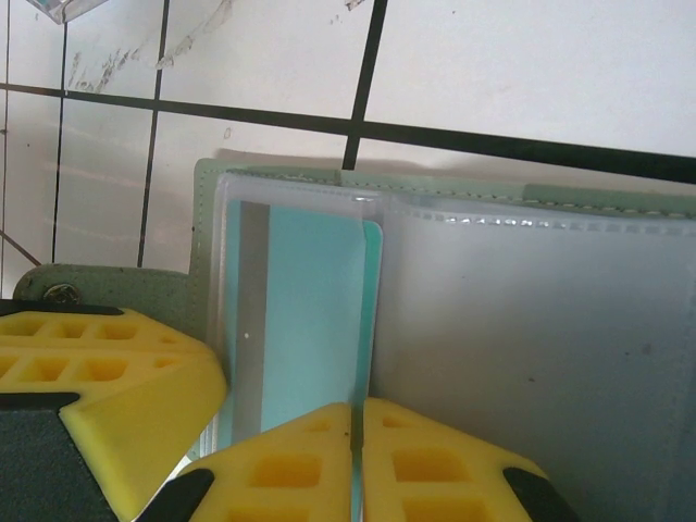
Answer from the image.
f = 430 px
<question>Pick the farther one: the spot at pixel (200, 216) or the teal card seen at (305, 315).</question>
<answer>the spot at pixel (200, 216)</answer>
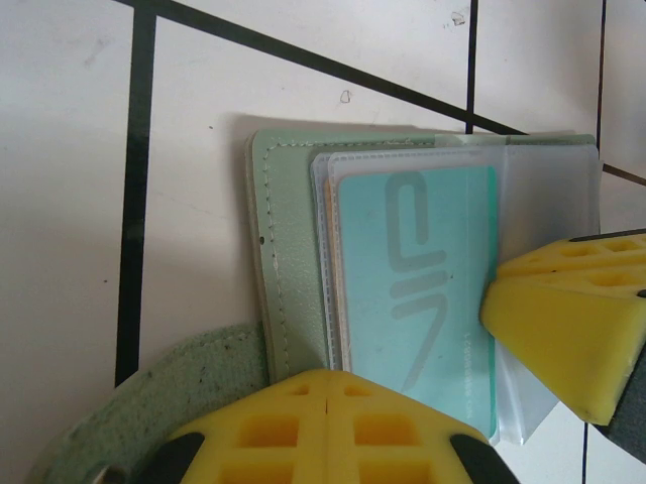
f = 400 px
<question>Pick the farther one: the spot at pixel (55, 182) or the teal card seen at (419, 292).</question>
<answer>the teal card seen at (419, 292)</answer>
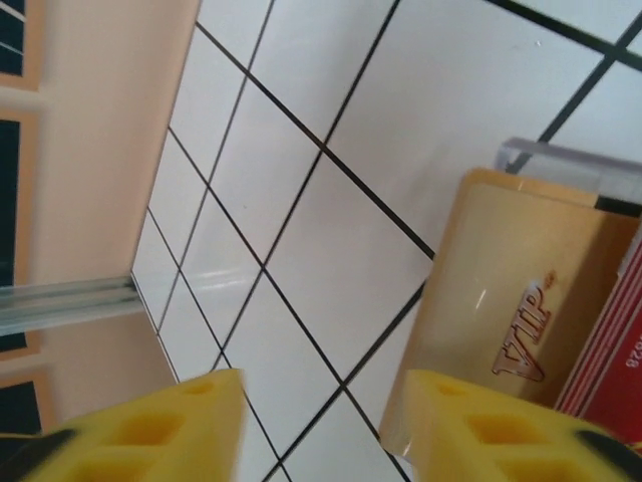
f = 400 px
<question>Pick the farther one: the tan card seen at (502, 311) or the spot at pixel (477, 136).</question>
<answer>the spot at pixel (477, 136)</answer>
